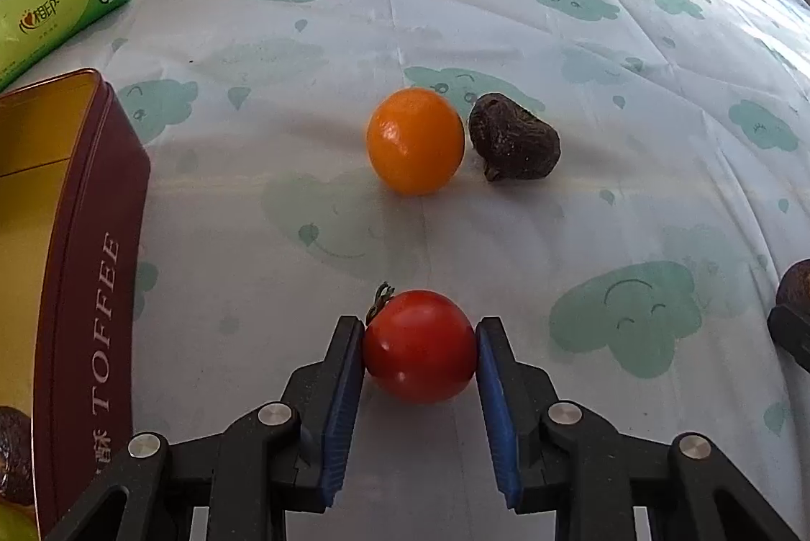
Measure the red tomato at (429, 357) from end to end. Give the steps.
Physical span ≈ 3.0 cm
Edge pixels: (381, 309), (461, 388)
Span in pixels = √((461 − 381)² + (388 − 309)²) = 112 px
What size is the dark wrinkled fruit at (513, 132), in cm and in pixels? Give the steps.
Physical span ≈ 3.0 cm
Edge pixels: (512, 100), (516, 179)
Span in pixels = √((516 − 512)² + (179 − 100)²) = 79 px
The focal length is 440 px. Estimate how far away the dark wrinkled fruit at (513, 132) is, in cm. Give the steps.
Distance = focal length × physical span ÷ span in pixels = 440 × 3.0 ÷ 79 = 16.7 cm
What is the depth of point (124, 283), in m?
0.129
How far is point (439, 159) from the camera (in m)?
0.148
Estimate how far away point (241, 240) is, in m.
0.152
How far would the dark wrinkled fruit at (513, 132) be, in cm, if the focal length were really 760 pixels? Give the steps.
Distance = focal length × physical span ÷ span in pixels = 760 × 3.0 ÷ 79 = 28.9 cm
